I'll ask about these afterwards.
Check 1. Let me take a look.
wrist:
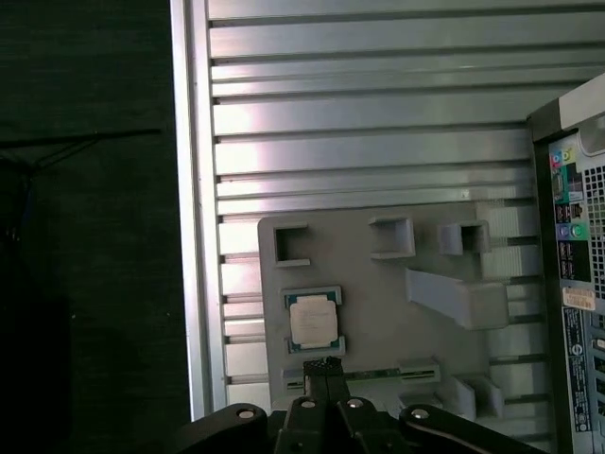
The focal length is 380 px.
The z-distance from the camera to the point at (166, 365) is 46.7 inches.
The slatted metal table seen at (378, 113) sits 14.9 inches from the camera.
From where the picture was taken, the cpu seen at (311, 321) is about 13.8 inches away.
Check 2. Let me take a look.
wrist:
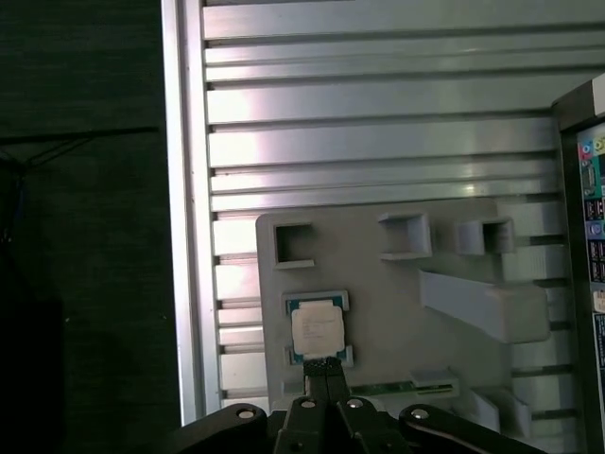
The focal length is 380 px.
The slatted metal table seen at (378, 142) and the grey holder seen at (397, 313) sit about 6.1 inches from each other.
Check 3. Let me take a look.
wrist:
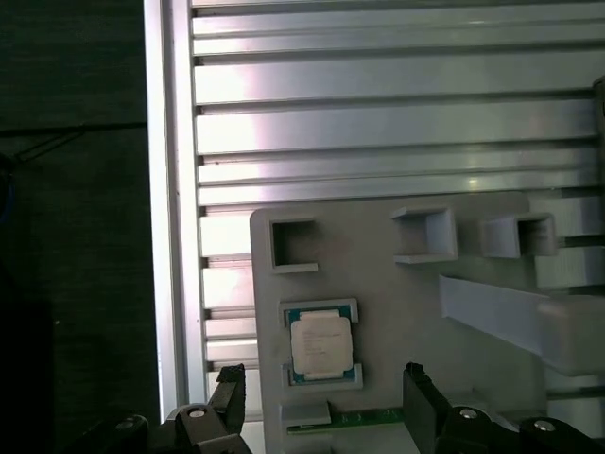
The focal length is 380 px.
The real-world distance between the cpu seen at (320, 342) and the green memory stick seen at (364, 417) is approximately 2.5 inches.
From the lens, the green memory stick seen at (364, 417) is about 10.6 inches away.
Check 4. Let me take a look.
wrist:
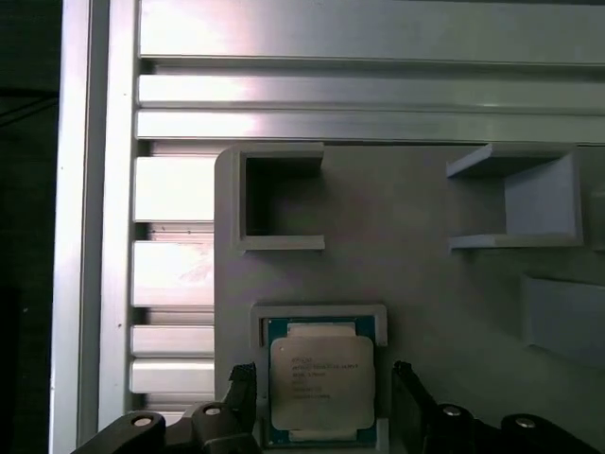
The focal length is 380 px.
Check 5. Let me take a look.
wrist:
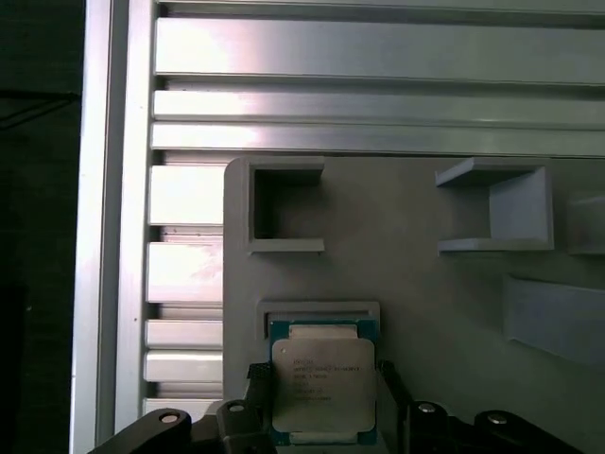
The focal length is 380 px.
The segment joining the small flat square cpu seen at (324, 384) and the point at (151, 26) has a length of 7.8 inches.
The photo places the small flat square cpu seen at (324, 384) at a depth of 5.9 inches.
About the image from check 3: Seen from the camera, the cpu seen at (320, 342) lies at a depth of 10.5 inches.
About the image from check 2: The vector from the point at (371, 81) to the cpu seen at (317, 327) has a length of 9.0 inches.
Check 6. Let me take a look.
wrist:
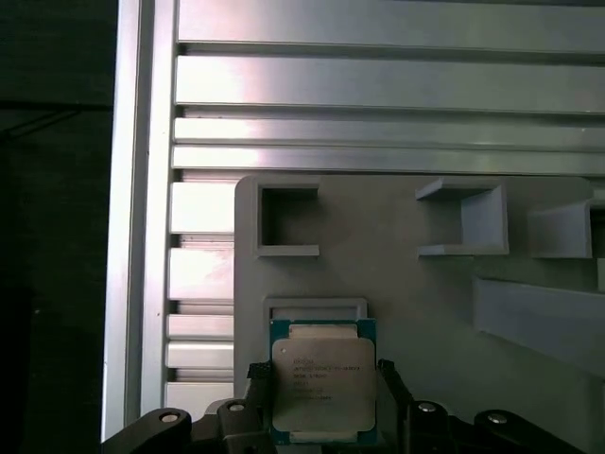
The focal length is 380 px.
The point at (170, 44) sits 9.1 inches from the camera.
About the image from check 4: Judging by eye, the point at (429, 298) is 6.7 inches from the camera.
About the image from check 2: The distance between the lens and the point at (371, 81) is 13.7 inches.
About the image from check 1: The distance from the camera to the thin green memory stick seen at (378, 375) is 13.8 inches.
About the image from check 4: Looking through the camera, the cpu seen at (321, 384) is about 6.0 inches away.
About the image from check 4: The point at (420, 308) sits 6.7 inches from the camera.
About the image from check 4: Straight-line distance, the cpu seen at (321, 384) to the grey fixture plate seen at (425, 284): 2.5 inches.
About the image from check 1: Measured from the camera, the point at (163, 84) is 48.6 inches away.
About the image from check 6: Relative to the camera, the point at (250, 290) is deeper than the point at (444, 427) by 4.7 inches.
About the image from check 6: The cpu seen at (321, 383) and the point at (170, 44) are 8.5 inches apart.
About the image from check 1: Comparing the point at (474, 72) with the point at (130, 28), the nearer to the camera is the point at (474, 72).
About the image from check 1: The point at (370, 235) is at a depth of 14.5 inches.
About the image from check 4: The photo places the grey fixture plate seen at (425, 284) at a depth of 6.7 inches.
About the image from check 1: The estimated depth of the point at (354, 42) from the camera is 15.0 inches.
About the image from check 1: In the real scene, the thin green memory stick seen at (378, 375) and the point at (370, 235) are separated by 5.2 inches, point to point.
